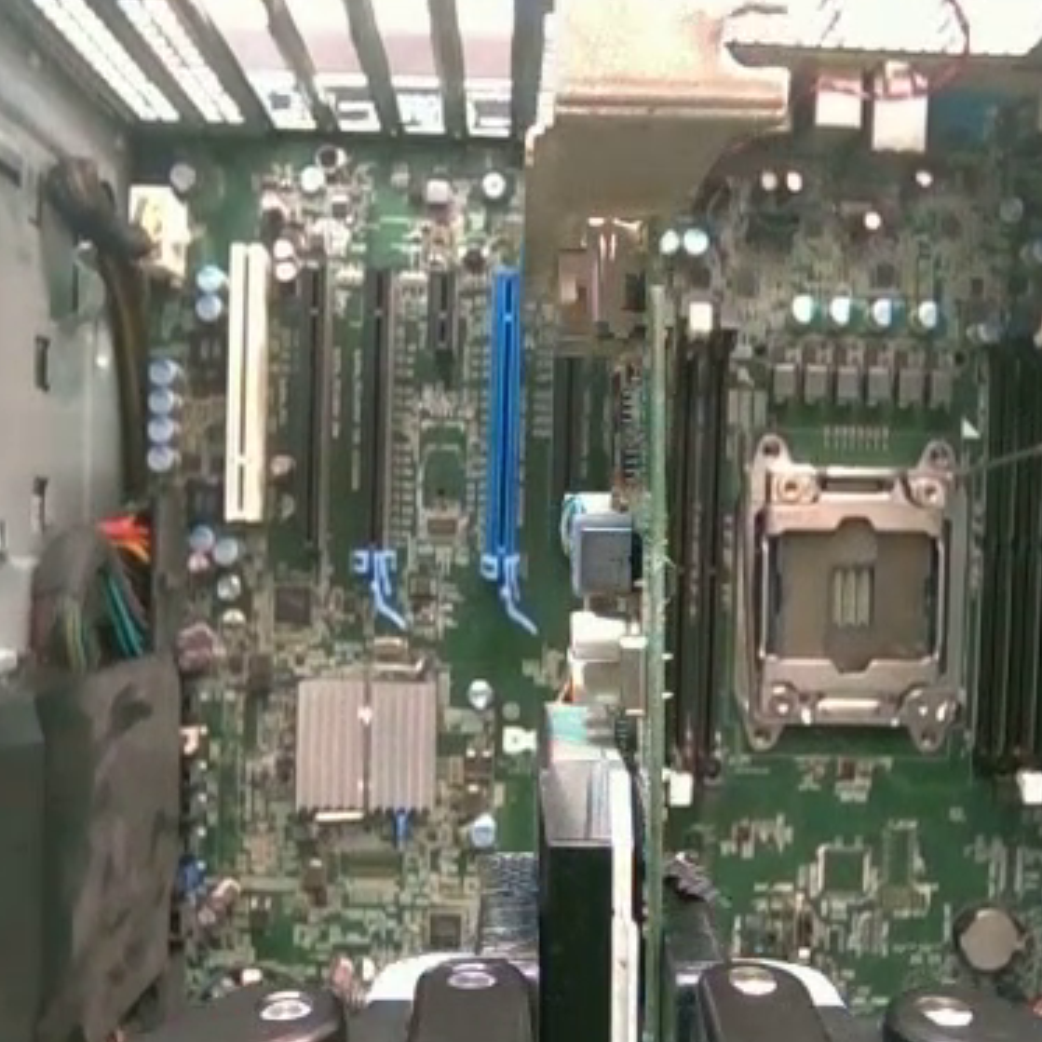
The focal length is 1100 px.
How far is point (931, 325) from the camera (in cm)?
35.6
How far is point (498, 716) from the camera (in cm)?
36.0
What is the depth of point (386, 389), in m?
0.354
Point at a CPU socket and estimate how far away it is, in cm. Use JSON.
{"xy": [856, 554], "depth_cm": 36.0}
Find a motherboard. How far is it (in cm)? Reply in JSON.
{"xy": [811, 490], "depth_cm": 35.9}
